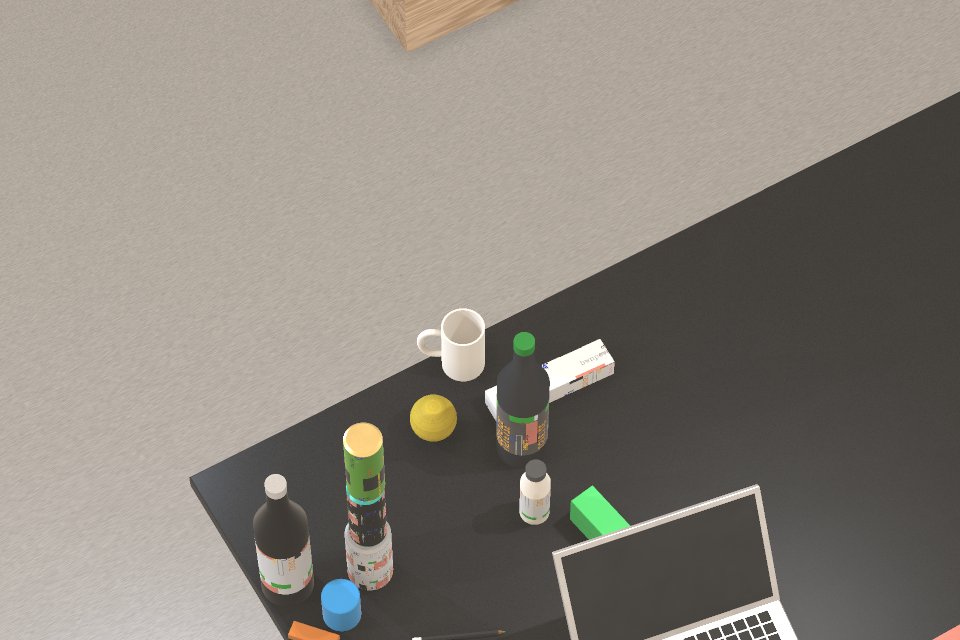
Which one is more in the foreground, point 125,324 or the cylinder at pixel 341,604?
the cylinder at pixel 341,604
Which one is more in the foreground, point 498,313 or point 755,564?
point 755,564
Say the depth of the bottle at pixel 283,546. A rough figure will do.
4.1 m
